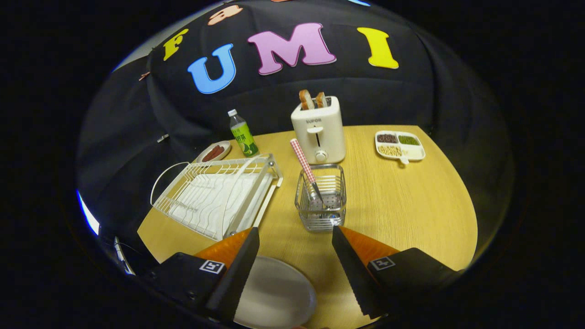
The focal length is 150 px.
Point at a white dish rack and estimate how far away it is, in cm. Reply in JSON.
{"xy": [216, 195], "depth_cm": 39.8}
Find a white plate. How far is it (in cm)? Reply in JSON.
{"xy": [224, 143], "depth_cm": 70.0}
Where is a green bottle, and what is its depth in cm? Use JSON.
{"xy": [238, 126], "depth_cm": 44.5}
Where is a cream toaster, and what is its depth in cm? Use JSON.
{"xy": [317, 124], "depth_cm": 31.7}
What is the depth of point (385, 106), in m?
0.545
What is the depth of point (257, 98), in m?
0.619
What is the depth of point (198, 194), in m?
0.423
